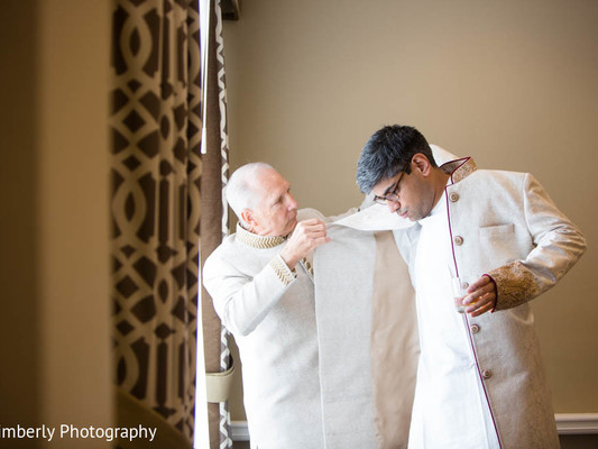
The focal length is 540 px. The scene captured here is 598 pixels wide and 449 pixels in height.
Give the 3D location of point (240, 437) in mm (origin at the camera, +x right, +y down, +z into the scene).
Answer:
(-293, 1068, 2711)

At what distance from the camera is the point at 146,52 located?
0.88 m

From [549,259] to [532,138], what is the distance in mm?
1550

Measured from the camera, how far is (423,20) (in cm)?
280

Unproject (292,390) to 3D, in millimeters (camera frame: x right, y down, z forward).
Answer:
(-22, 549, 1787)

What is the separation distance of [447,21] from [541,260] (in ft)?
5.85

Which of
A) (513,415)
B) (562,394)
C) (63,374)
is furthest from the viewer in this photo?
(562,394)

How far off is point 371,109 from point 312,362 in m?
1.47

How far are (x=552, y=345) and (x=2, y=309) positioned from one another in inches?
105

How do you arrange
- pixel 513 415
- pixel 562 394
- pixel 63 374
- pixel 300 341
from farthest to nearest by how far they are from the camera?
pixel 562 394
pixel 300 341
pixel 513 415
pixel 63 374

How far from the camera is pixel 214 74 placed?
2330mm

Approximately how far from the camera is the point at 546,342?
2751 mm

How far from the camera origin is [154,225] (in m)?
0.87

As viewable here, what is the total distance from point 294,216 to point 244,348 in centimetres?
50

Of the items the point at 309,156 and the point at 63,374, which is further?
the point at 309,156

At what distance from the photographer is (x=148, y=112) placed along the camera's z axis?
0.88 m

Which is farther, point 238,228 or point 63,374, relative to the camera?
point 238,228

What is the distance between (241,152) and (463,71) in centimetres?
123

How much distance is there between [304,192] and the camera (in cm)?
279

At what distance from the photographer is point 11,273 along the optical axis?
820 millimetres

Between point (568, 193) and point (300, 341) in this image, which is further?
point (568, 193)

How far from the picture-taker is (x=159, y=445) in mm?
855

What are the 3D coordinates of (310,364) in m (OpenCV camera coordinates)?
(0.04, 0.47, 1.82)
